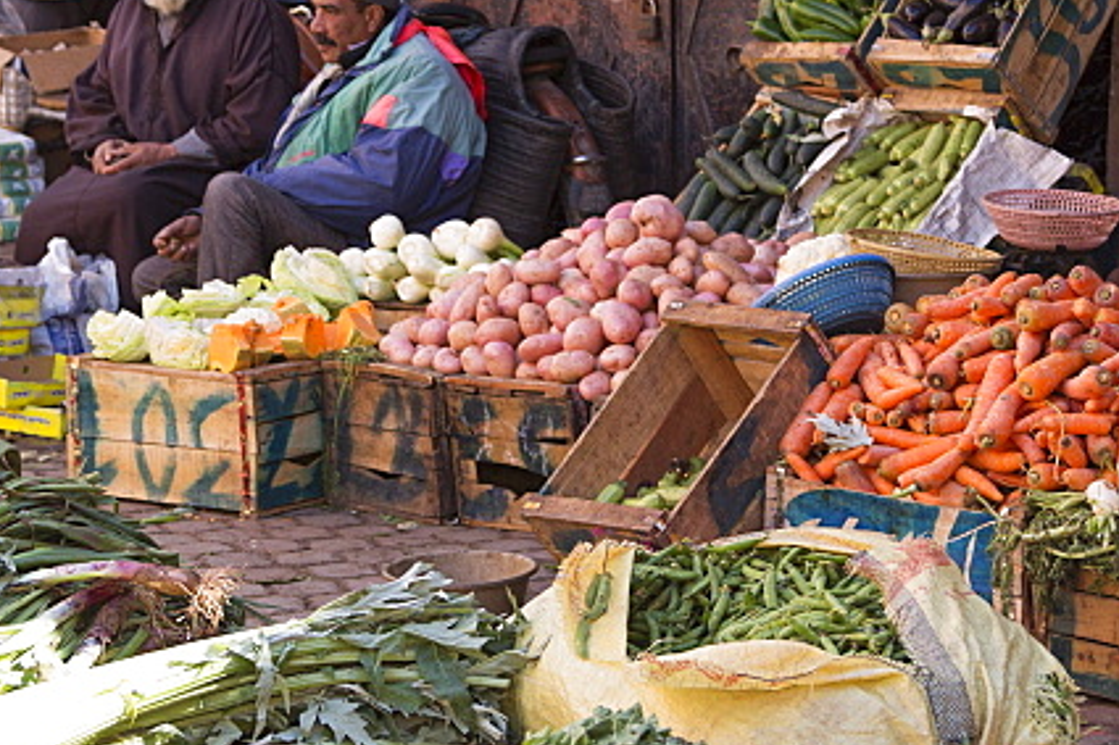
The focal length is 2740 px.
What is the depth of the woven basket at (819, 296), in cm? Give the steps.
Edge pixels: (756, 303), (894, 290)
Physical span ≈ 37.7 cm
Apparent span = sqrt((894 - 756)^2 + (303 - 290)^2) = 139 px
Distance = focal length * physical span / apparent span = 2740 * 37.7 / 139 = 743.2 cm
